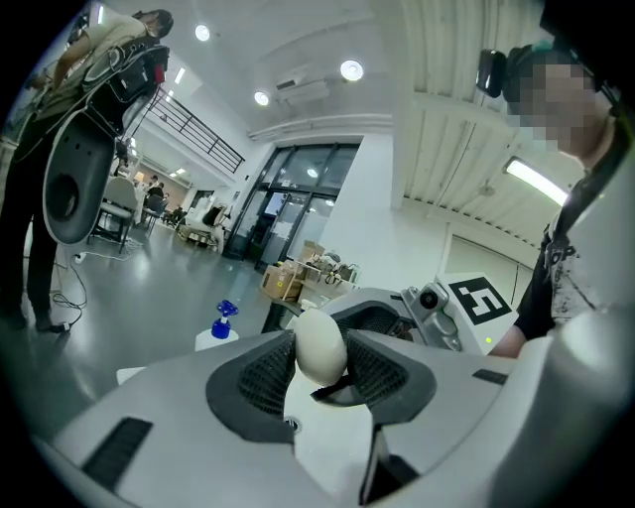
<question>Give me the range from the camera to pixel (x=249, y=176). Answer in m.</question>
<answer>Looks like 4.566 metres.</answer>
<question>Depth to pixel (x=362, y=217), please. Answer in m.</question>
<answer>Roughly 2.824 metres.</answer>
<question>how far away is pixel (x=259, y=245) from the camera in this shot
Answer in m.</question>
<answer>It's roughly 4.098 metres from the lens.</answer>
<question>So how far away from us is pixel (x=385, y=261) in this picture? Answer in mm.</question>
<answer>Roughly 2510 millimetres from the viewpoint.</answer>
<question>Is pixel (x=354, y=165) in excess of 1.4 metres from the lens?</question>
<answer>yes</answer>
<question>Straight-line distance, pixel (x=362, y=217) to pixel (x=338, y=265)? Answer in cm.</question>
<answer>It's about 121.0 centimetres.</answer>
